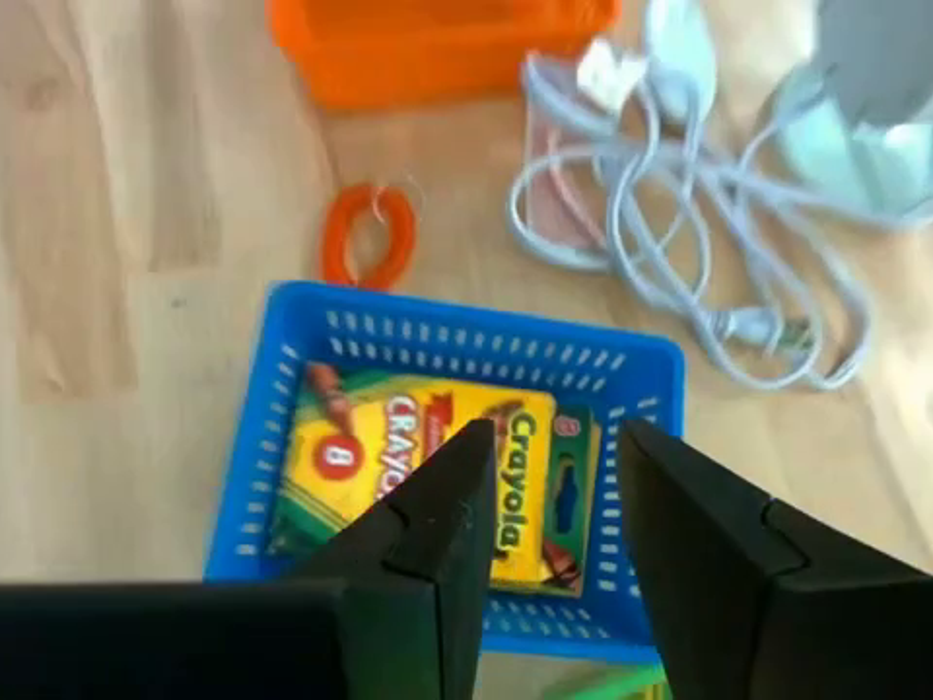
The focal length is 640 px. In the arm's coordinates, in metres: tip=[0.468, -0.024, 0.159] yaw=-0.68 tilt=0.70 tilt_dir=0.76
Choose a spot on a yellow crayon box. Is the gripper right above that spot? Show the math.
Yellow crayon box: pixel (378, 417)
Going straight down, the gripper lands at: (493, 521)
Error right in the image ≈ -0.047 m
Error up in the image ≈ 0.034 m
Image right, in the arm's axes = (cos(yaw), sin(yaw)) = (cos(-0.68), sin(-0.68)) = (0.778, -0.629)
Image up, in the arm's axes = (-sin(yaw), cos(yaw)) = (0.629, 0.778)
Move = error right × image right + error up × image up = -0.047 × (0.778, -0.629) + 0.034 × (0.629, 0.778) = (-0.015, 0.056) m
New position = tip + move = (0.468, -0.024) + (-0.015, 0.056) = (0.453, 0.032) m
Distance to move = √((-0.015)² + 0.056²) = 0.058 m
Lined up (within 0.02 m)? 0.058 ≥ 0.02, so no
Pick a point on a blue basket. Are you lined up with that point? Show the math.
Blue basket: pixel (615, 370)
Going straight down, the gripper lands at: (493, 521)
Error right in the image ≈ 0.044 m
Error up in the image ≈ 0.055 m
Image right, in the arm's axes = (cos(yaw), sin(yaw)) = (cos(-0.68), sin(-0.68)) = (0.778, -0.629)
Image up, in the arm's axes = (-sin(yaw), cos(yaw)) = (0.629, 0.778)
Move = error right × image right + error up × image up = 0.044 × (0.778, -0.629) + 0.055 × (0.629, 0.778) = (0.069, 0.015) m
New position = tip + move = (0.468, -0.024) + (0.069, 0.015) = (0.537, -0.009) m
Distance to move = √(0.069² + 0.015²) = 0.071 m
Lined up (within 0.02 m)? 0.071 ≥ 0.02, so no
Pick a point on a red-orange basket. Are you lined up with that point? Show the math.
Red-orange basket: pixel (381, 51)
Going straight down, the gripper lands at: (493, 521)
Error right in the image ≈ -0.055 m
Error up in the image ≈ 0.189 m
Image right, in the arm's axes = (cos(yaw), sin(yaw)) = (cos(-0.68), sin(-0.68)) = (0.778, -0.629)
Image up, in the arm's axes = (-sin(yaw), cos(yaw)) = (0.629, 0.778)
Move = error right × image right + error up × image up = -0.055 × (0.778, -0.629) + 0.189 × (0.629, 0.778) = (0.076, 0.182) m
New position = tip + move = (0.468, -0.024) + (0.076, 0.182) = (0.544, 0.158) m
Distance to move = √(0.076² + 0.182²) = 0.197 m
Lined up (within 0.02 m)? 0.197 ≥ 0.02, so no
